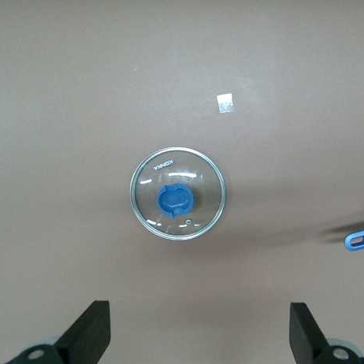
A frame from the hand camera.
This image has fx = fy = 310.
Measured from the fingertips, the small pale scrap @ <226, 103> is 0.42 metres away.
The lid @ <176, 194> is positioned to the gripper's left.
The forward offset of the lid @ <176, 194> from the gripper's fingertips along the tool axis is 0.35 metres.
